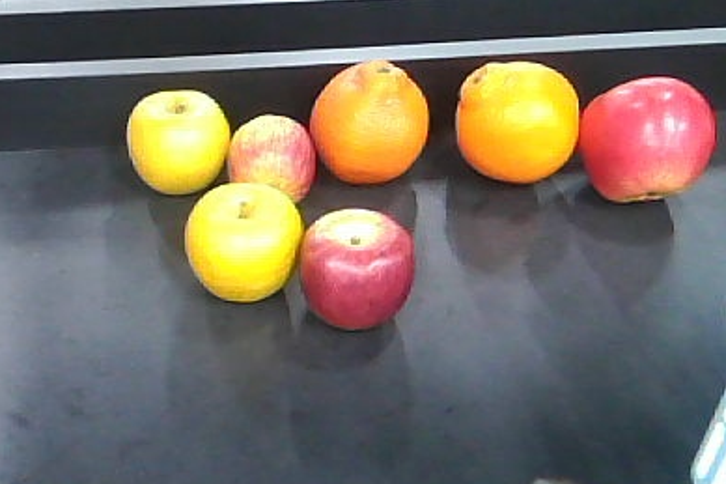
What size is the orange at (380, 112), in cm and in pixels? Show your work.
Physical size ≈ 9.0 cm
Endpoints: (327, 166), (412, 80)
Size in pixels = sqrt((412 - 327)^2 + (166 - 80)^2) = 121 px
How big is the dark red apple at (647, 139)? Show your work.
Physical size ≈ 8.8 cm
Endpoints: (647, 77), (647, 199)
Size in pixels = 199 - 77 = 122 px
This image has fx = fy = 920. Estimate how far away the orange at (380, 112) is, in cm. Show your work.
Distance = focal length * physical size / size in pixels = 920 * 9.0 / 121 = 68.4 cm
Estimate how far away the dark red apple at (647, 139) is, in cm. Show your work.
Distance = focal length * physical size / size in pixels = 920 * 8.8 / 122 = 66.4 cm
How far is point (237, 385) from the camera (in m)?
0.594
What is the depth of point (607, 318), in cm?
63.9
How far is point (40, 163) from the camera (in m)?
0.765
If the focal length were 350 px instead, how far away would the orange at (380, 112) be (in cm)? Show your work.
Distance = focal length * physical size / size in pixels = 350 * 9.0 / 121 = 26.0 cm
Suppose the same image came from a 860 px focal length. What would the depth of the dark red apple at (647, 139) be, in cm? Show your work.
Distance = focal length * physical size / size in pixels = 860 * 8.8 / 122 = 62.0 cm
